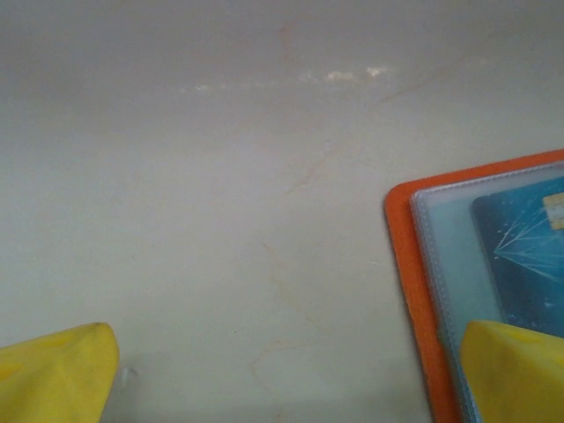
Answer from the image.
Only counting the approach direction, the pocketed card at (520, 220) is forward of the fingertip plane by 1.3in.
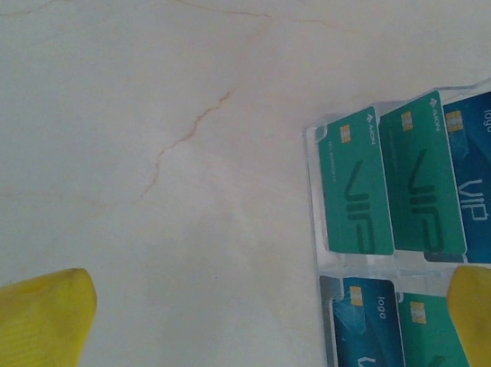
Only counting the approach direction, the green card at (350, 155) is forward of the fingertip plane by 5.1in.
